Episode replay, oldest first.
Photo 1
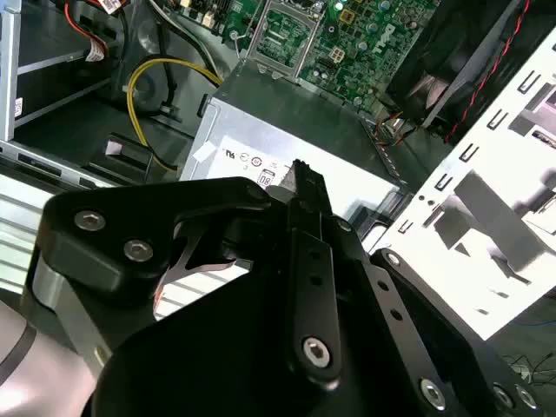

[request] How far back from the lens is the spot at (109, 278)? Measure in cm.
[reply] 7.0 centimeters
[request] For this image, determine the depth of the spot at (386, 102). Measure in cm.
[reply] 31.1 centimeters
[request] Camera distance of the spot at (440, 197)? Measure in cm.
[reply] 21.3 centimeters
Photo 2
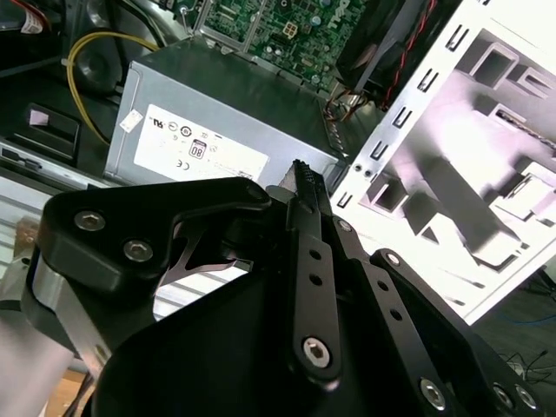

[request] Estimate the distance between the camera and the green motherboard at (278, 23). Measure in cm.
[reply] 29.9 centimeters
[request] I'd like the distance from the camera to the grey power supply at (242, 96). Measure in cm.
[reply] 22.8 centimeters
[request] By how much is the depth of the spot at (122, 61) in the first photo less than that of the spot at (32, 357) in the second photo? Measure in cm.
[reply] 5.3 centimeters
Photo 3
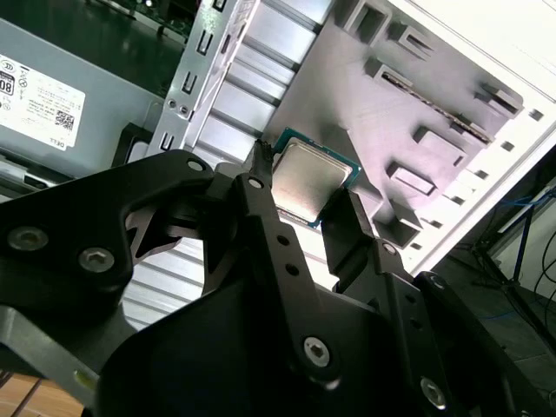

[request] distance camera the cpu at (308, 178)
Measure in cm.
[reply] 15.1 centimeters
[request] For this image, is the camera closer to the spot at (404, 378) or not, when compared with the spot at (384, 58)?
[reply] yes
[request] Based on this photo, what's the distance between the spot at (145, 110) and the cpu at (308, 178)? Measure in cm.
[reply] 11.5 centimeters
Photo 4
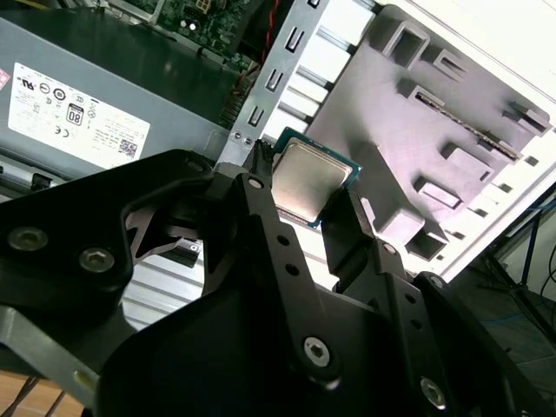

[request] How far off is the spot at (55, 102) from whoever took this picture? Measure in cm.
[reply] 20.1 centimeters
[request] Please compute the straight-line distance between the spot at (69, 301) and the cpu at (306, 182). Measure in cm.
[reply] 10.6 centimeters
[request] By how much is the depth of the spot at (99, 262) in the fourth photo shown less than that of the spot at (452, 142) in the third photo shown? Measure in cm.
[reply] 30.5 centimeters
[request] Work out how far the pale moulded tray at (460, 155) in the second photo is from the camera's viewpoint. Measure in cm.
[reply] 37.3 centimeters
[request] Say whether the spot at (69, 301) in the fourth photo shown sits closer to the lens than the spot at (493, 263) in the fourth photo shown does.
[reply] yes
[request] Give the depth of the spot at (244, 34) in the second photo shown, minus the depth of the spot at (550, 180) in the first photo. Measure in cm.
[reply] -7.8 centimeters
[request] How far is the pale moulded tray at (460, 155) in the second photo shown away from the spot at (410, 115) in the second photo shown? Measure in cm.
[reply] 22.9 centimeters
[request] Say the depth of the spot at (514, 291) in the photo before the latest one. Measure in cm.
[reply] 114.9 centimeters
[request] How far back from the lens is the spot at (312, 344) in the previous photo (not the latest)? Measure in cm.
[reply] 6.7 centimeters
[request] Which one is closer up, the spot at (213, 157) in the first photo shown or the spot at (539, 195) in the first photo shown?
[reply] the spot at (213, 157) in the first photo shown
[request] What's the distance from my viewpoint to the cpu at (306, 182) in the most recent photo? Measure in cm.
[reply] 15.1 centimeters
